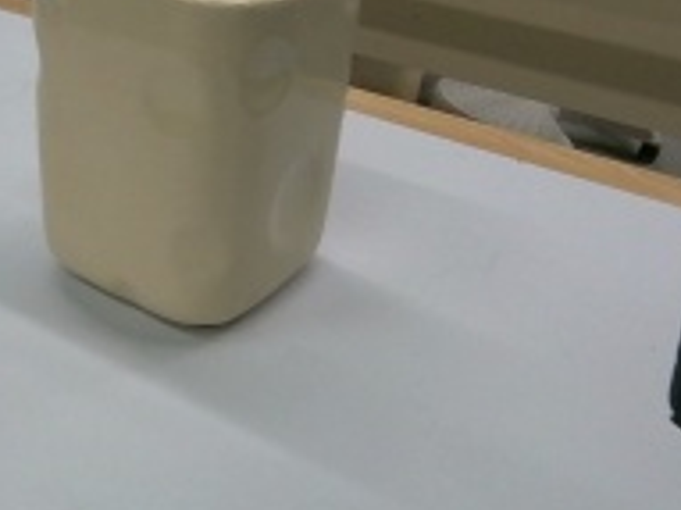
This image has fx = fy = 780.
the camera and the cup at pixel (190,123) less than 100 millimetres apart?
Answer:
no
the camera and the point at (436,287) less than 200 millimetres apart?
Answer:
no
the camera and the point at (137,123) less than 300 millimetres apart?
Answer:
yes
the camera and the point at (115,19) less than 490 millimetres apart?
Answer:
yes
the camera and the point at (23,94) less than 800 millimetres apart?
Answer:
yes
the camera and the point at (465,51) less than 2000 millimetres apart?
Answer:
yes
